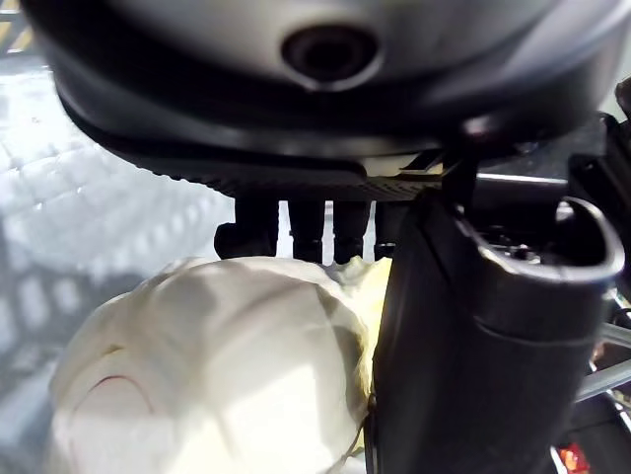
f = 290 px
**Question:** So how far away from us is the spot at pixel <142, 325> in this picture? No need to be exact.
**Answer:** Roughly 9cm.

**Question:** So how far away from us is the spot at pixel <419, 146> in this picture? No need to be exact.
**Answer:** Roughly 5cm.

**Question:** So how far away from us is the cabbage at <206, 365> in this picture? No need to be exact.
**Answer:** Roughly 8cm.

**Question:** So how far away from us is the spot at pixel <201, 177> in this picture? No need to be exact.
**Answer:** Roughly 7cm.

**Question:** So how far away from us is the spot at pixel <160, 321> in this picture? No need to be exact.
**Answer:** Roughly 9cm.

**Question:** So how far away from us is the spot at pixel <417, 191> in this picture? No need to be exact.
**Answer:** Roughly 8cm.

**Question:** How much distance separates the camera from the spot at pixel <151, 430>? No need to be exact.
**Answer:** Roughly 8cm.

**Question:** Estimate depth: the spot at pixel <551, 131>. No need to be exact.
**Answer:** Roughly 5cm.

